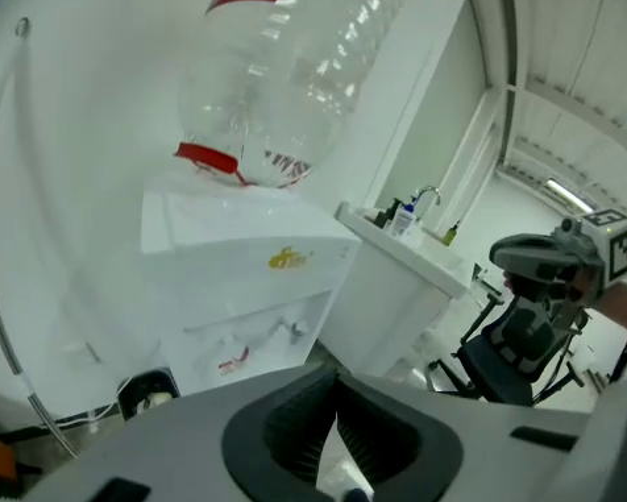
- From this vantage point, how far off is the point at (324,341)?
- 90.3 centimeters.
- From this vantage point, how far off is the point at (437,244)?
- 118.0 centimeters.
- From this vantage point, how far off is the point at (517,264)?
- 15.8 centimeters.
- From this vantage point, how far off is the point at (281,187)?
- 30.9 centimeters.
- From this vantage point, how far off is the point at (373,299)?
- 69.2 centimeters.
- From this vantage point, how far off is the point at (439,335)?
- 159.7 centimeters.
